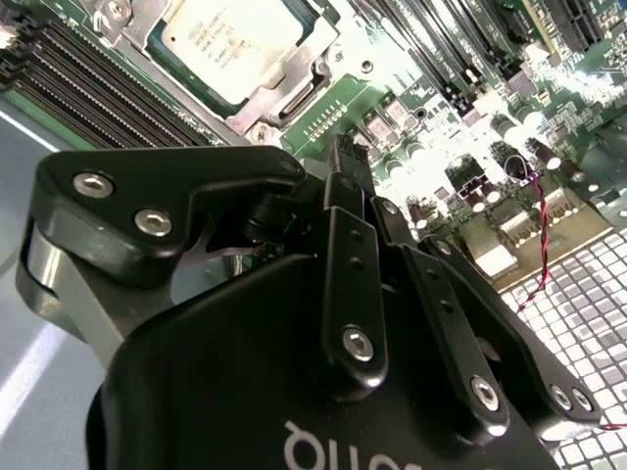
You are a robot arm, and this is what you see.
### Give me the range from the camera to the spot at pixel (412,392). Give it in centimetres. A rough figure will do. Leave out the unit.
8

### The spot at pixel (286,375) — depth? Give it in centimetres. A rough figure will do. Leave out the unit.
7

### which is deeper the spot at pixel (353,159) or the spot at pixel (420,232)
spot at pixel (420,232)

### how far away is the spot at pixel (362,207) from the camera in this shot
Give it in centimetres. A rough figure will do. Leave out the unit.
13

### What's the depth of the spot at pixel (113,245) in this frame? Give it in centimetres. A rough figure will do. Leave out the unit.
7

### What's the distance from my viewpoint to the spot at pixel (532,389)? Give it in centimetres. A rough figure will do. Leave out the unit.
9

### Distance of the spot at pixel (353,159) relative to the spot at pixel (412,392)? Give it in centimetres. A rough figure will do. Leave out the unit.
10

